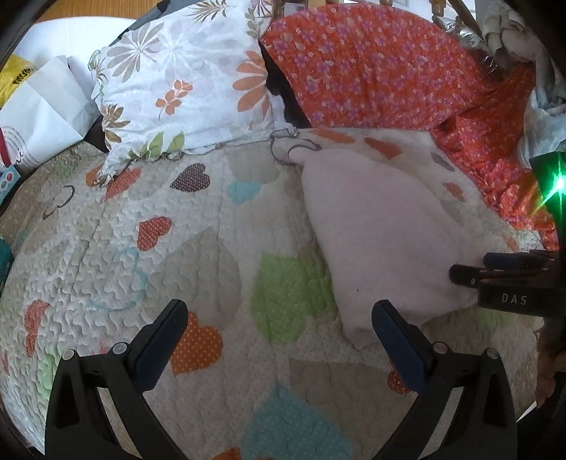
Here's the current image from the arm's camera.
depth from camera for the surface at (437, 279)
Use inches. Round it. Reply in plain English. Estimated at 7in.
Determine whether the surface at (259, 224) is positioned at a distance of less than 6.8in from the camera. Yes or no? No
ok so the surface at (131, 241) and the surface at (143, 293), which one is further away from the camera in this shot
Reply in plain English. The farther one is the surface at (131, 241).
